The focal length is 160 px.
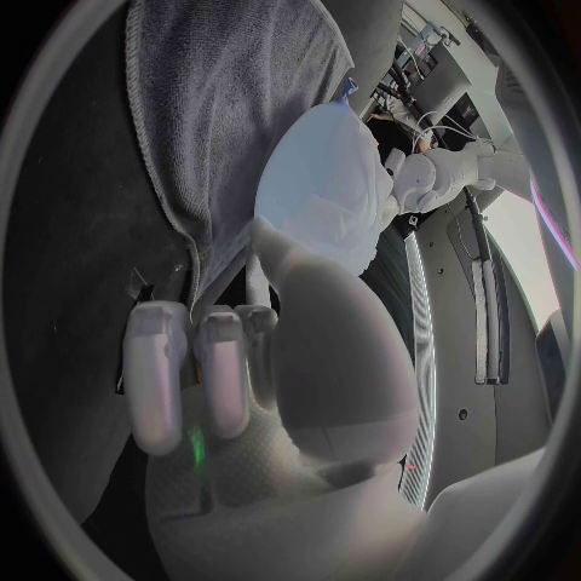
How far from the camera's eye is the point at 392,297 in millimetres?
1368

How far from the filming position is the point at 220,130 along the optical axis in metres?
0.088

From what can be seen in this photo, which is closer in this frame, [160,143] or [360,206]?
[160,143]

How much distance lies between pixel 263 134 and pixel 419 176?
12.09 inches

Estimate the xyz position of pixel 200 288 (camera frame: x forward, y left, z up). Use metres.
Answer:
(0.210, 0.120, 0.002)

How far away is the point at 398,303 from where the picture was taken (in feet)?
4.536

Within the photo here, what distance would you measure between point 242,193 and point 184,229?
85mm

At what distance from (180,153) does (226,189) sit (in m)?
0.077

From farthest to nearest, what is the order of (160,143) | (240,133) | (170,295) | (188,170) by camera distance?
(170,295) > (240,133) > (188,170) > (160,143)

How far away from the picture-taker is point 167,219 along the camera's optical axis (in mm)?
97

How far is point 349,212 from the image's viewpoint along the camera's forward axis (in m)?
0.137

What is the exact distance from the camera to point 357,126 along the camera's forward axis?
11.5 cm

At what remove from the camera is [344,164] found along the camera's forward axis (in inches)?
4.90

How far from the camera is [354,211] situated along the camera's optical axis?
0.136m

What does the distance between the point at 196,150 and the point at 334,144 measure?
11.4cm

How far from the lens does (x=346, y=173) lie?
0.415ft

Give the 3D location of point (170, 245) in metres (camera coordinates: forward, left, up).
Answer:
(0.115, 0.098, 0.031)

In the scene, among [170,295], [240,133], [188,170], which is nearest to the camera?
[188,170]

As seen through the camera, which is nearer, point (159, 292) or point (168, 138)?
point (168, 138)

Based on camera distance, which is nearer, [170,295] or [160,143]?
[160,143]

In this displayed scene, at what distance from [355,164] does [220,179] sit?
122mm

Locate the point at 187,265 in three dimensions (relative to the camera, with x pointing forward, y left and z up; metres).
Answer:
(0.157, 0.108, 0.021)

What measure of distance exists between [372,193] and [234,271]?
1.019ft
